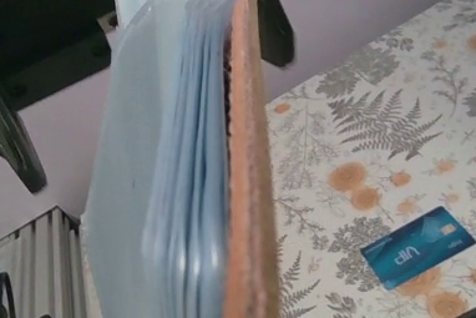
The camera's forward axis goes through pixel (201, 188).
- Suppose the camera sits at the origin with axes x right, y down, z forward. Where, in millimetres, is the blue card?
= (202, 46, 472)
